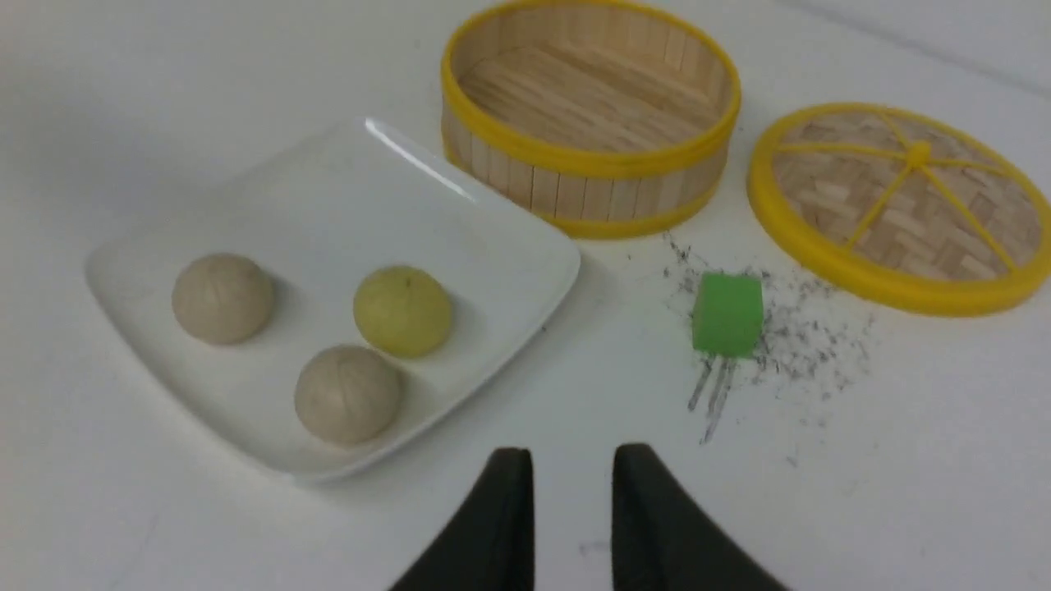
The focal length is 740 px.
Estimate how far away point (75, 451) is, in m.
0.388
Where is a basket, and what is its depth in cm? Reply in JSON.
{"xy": [593, 87], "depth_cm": 60.2}
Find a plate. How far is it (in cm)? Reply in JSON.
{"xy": [355, 206], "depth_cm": 52.1}
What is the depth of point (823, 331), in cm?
47.7
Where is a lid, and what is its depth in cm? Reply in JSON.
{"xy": [899, 208], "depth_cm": 51.8}
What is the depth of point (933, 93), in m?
0.689
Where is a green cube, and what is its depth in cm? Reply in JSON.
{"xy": [727, 306], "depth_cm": 43.8}
